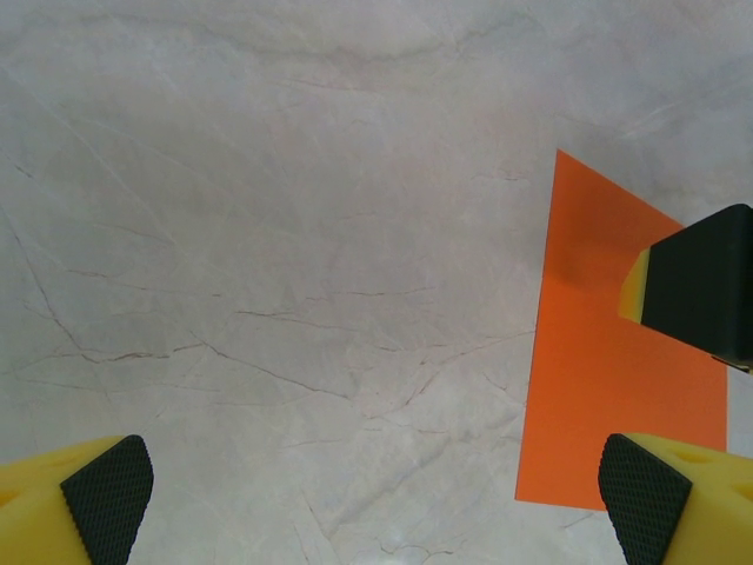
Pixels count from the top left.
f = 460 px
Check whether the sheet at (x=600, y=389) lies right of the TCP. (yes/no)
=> Yes.
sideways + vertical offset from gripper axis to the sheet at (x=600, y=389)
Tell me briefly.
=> Move 12.9 cm to the right and 9.3 cm down.
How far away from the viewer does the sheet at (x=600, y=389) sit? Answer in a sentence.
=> Along the camera's viewing axis, the sheet at (x=600, y=389) is 25.7 cm out.
